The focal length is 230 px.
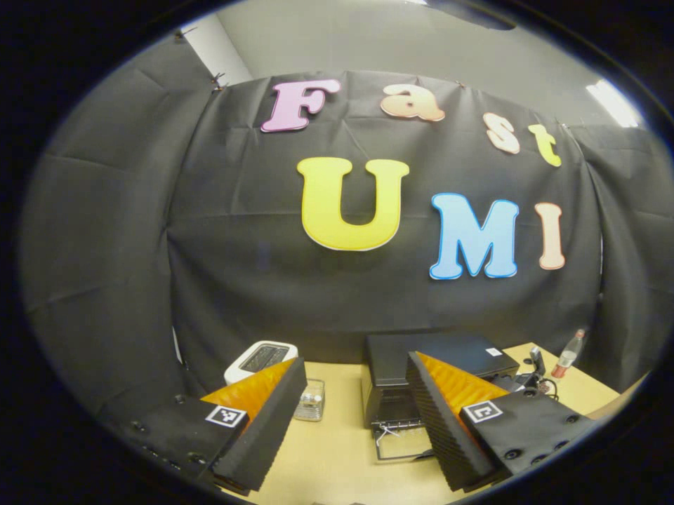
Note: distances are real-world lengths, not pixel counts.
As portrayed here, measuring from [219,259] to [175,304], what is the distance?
300mm

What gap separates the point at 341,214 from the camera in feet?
2.22

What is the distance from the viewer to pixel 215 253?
2.256 ft

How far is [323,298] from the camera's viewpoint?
68.3 cm

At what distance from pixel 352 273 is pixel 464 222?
41.4 cm

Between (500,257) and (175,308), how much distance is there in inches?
48.68

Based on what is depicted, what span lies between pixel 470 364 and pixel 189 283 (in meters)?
0.91

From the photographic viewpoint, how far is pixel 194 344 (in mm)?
711

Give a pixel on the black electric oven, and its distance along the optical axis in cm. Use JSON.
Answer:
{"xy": [440, 354], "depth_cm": 43.1}

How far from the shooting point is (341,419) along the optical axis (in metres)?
0.41

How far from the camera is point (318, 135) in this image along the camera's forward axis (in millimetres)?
671

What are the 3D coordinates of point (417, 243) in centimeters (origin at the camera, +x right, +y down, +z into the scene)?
(24.7, -3.4, 65.9)

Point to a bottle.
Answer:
(568, 354)

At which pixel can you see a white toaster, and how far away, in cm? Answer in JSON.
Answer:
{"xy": [260, 356], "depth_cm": 47.3}

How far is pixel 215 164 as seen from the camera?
2.210 feet

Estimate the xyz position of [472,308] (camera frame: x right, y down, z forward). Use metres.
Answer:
(0.467, 0.221, 0.650)

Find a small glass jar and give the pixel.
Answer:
[310,401]

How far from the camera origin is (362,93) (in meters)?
0.67
